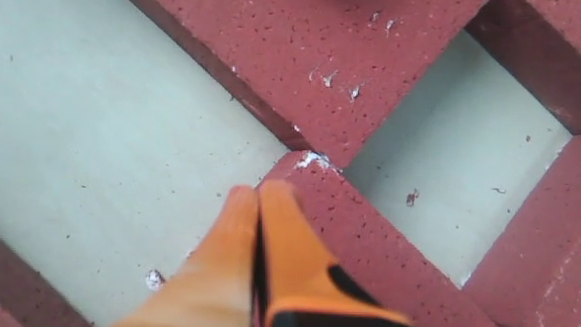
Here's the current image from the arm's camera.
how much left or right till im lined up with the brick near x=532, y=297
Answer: Just about 11.6 cm to the right.
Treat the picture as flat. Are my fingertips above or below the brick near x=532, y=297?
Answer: The fingertips appear above the brick near x=532, y=297 in the picture.
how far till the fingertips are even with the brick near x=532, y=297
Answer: Around 6.4 cm to go.
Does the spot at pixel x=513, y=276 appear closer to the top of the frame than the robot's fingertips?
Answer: No.
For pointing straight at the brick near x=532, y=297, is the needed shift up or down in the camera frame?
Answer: In the picture, down.
